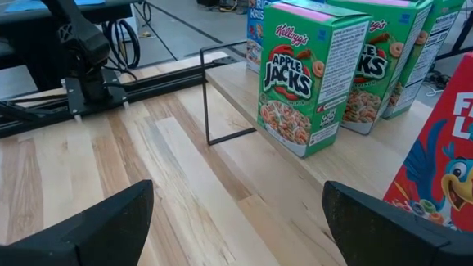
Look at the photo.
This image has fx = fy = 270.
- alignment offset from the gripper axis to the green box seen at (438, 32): 194 millimeters to the right, then 70 millimeters up
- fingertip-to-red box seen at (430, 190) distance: 137 millimeters
